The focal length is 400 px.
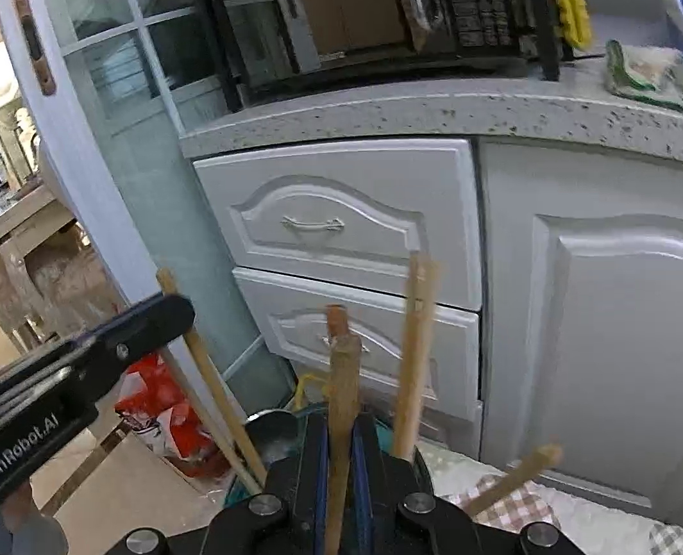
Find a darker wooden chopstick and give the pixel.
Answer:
(342, 418)

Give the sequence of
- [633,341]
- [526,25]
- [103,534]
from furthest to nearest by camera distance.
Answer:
[103,534]
[633,341]
[526,25]

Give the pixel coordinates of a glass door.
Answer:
(71, 33)

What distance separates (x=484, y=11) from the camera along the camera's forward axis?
1.142 ft

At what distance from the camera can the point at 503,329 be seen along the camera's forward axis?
0.490 meters

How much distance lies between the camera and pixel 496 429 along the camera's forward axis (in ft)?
1.990

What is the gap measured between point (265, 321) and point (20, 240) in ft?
3.920

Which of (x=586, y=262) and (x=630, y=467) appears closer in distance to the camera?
(x=586, y=262)

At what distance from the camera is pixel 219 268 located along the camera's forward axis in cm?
76.6

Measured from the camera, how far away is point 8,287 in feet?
4.167

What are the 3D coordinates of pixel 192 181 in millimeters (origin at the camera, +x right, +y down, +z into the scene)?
(-273, -185, 684)

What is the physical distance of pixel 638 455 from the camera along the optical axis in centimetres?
44.1

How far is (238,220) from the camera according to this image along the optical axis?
0.639 metres

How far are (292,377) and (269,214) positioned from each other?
0.529 meters

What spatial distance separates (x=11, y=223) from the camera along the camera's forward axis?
43.44 inches

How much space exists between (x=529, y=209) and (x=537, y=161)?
5.5 cm

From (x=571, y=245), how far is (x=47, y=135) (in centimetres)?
69.1

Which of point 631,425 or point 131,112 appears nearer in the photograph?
point 631,425

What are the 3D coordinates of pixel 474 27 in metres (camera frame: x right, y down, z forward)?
(0.150, -0.289, 0.366)
